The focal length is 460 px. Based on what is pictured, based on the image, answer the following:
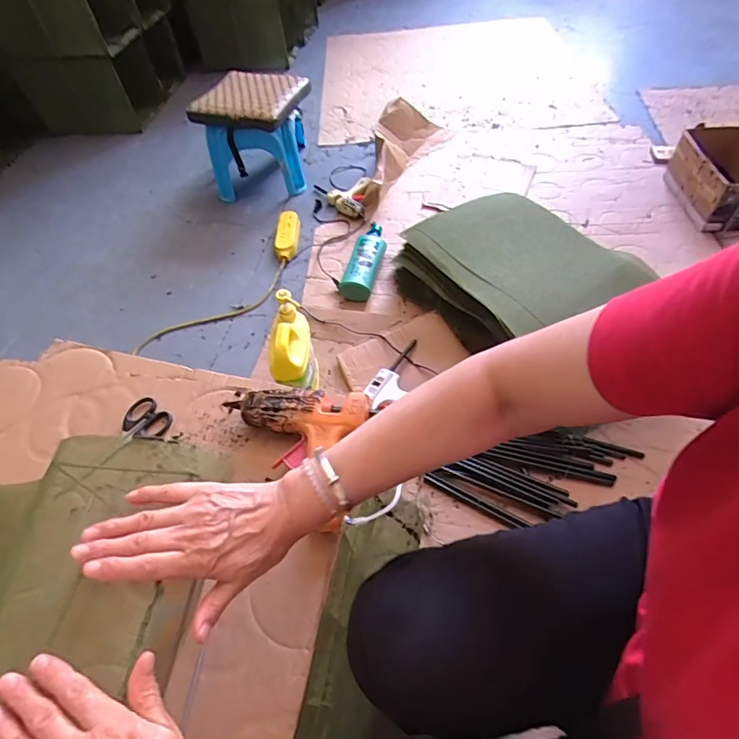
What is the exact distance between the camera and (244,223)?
1436 mm

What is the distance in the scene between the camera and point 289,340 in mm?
847

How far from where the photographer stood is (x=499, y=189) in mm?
1455

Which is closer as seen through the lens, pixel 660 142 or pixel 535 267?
pixel 535 267

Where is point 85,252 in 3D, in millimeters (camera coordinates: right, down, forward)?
(-844, -348, 1364)

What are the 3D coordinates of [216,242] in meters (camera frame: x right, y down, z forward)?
(-0.462, -0.386, 1.391)

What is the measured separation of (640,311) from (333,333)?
87.3cm

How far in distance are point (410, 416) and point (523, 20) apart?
260.7 centimetres

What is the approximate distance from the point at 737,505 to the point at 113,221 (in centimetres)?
166.6

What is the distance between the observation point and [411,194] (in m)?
1.441

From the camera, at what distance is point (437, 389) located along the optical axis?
377 mm

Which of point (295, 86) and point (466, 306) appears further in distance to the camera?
point (295, 86)

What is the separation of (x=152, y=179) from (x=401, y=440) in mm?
1637

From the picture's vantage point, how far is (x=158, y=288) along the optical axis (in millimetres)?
1274

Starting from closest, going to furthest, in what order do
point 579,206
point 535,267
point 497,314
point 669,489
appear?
point 669,489 → point 497,314 → point 535,267 → point 579,206

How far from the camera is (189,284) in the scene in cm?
129.1

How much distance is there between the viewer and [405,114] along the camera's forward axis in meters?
1.480

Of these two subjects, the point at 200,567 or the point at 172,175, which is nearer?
the point at 200,567

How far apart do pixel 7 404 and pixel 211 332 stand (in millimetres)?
551

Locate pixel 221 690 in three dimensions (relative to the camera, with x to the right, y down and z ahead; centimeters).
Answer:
(-13.7, 29.8, 42.6)

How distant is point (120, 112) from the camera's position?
1.749m

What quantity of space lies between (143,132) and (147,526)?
6.202 ft

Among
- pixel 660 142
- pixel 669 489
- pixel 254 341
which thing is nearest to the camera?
pixel 669 489
